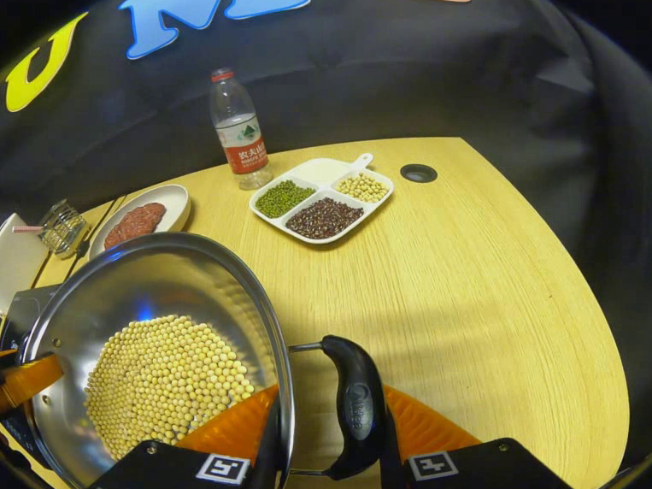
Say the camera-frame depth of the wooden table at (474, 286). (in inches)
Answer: 9.1
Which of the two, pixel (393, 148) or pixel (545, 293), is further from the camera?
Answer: pixel (393, 148)
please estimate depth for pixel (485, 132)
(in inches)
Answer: 17.7
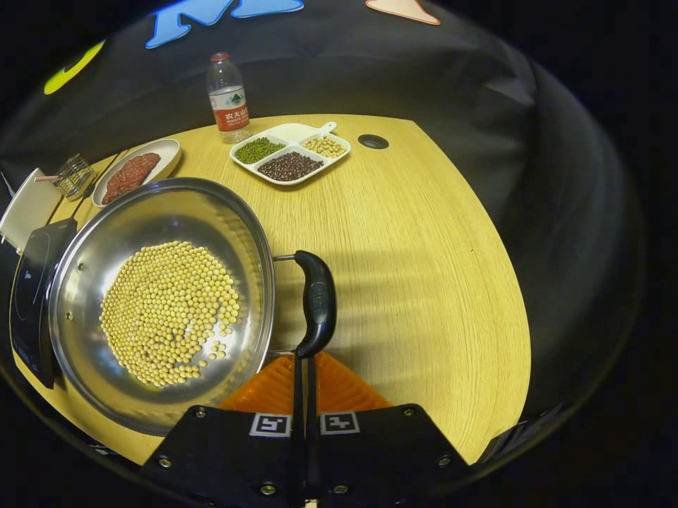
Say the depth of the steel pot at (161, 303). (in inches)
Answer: 6.8
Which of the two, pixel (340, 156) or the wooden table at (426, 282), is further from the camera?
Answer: pixel (340, 156)
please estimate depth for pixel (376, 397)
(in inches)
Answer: 3.3
